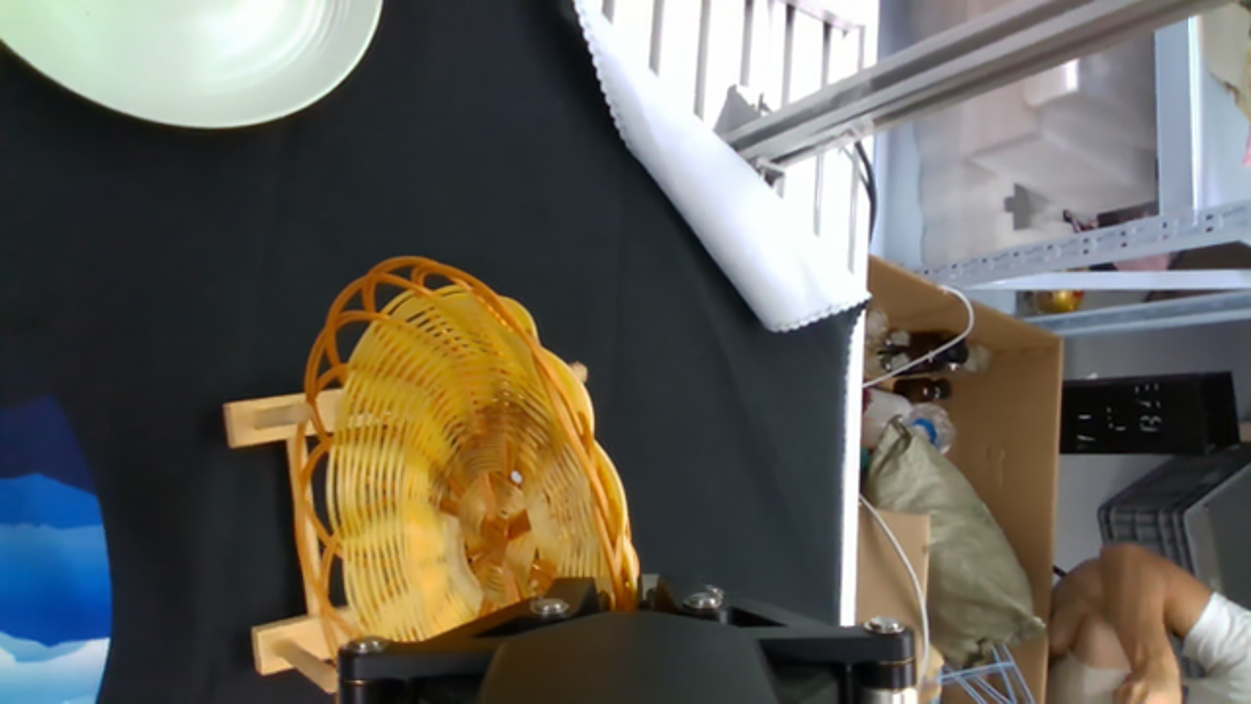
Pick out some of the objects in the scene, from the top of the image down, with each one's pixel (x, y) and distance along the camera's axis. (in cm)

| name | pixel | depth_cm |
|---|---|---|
| metal shelf | [1078, 257] | 142.4 |
| white cloth | [792, 278] | 61.3 |
| metal shelf | [1093, 325] | 188.2 |
| black box | [1187, 413] | 187.3 |
| cardboard box | [1005, 417] | 185.7 |
| dark gray plastic crate | [1191, 511] | 239.2 |
| beige plastic bag | [980, 595] | 157.4 |
| wooden rack | [300, 644] | 43.3 |

